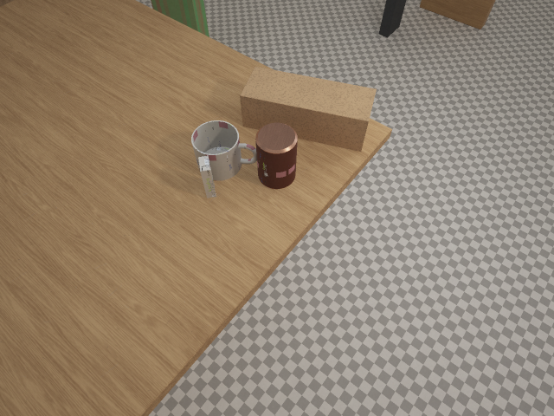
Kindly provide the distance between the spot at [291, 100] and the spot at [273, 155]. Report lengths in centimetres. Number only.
15.9

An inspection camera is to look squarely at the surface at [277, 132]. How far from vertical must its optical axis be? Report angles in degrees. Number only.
0

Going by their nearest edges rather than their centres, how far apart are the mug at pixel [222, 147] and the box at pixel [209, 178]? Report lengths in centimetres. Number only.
0.6

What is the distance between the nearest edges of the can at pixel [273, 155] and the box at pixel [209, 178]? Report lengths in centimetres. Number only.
8.7

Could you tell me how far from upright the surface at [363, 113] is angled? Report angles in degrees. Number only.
90

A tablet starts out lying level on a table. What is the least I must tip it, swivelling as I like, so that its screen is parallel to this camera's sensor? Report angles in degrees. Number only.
34

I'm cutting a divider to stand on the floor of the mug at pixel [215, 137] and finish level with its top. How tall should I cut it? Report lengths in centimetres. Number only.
7.1

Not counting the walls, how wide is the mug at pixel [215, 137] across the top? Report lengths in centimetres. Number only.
8.4

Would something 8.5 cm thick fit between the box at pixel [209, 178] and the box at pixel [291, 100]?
yes

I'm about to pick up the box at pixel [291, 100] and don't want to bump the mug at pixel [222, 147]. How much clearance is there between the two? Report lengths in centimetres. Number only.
6.8

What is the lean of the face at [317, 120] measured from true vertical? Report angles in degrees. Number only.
0

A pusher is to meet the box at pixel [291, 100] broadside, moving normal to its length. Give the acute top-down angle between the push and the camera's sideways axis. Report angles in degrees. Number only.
73

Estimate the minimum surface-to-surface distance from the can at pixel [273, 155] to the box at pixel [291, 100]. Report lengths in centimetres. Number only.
7.1

